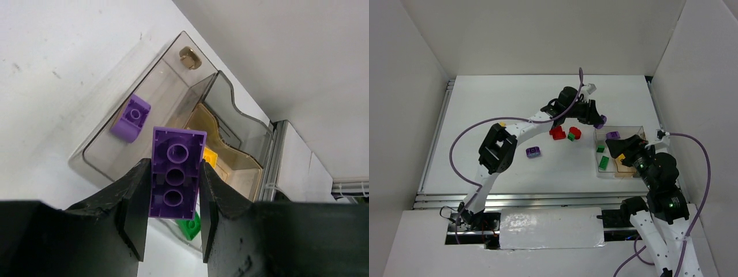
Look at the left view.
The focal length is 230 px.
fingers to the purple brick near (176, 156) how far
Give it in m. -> 0.014
